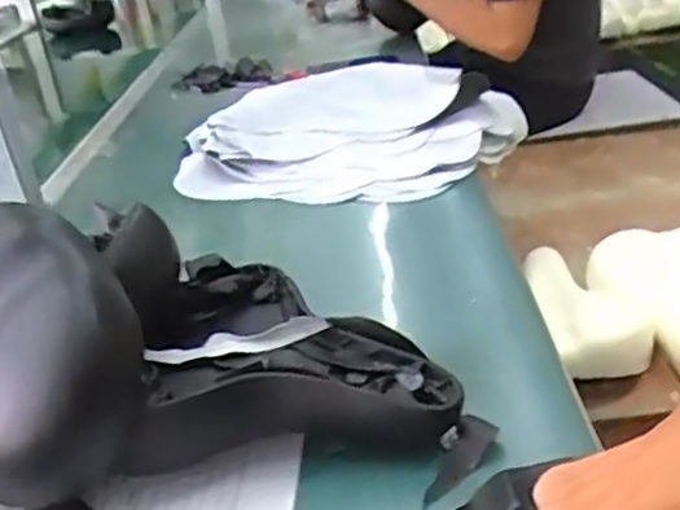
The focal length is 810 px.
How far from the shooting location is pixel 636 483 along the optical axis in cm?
26.2

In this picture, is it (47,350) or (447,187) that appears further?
(447,187)

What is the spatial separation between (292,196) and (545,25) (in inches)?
33.40

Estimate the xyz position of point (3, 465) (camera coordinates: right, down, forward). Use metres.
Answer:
(-0.178, 0.111, 0.436)

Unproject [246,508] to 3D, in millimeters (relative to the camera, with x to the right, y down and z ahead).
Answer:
(-55, 149, 481)

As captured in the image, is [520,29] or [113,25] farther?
[113,25]

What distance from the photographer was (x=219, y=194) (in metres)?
0.956

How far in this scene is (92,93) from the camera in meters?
2.408

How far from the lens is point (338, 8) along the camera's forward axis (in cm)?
209.7

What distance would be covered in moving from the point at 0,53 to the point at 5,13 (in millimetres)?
281

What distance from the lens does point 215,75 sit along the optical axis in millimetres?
1457

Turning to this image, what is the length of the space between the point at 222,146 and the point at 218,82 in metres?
0.492

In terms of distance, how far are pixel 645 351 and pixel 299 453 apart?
49.5cm

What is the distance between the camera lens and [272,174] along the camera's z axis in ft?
3.149

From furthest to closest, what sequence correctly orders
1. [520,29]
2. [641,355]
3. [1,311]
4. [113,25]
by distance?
[113,25] → [520,29] → [641,355] → [1,311]

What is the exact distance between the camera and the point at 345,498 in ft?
1.559

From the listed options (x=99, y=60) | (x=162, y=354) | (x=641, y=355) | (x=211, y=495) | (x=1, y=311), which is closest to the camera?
(x=1, y=311)

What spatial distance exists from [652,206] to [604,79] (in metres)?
0.706

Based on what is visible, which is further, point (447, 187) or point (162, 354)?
point (447, 187)

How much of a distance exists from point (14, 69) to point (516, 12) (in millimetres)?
1428

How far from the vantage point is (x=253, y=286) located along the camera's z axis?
596mm

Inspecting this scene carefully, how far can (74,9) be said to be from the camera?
2.280 m

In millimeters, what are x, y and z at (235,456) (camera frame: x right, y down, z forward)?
(-66, 128, 517)
